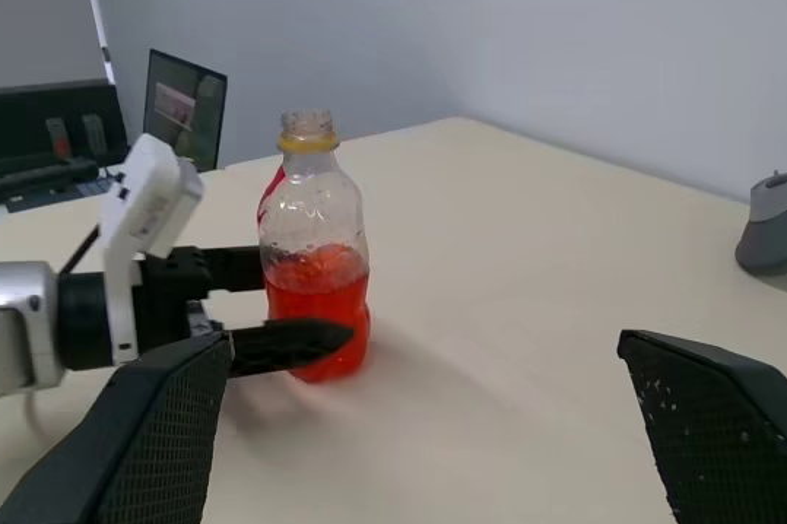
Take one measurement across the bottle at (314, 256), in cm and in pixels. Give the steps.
True span ~ 15.2 cm
Opposite edges: (296, 113), (330, 378)
Apparent span = sqrt((330 - 296)**2 + (378 - 113)**2) = 267 px
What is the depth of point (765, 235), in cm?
42.7
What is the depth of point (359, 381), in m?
0.35
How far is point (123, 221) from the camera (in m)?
0.25
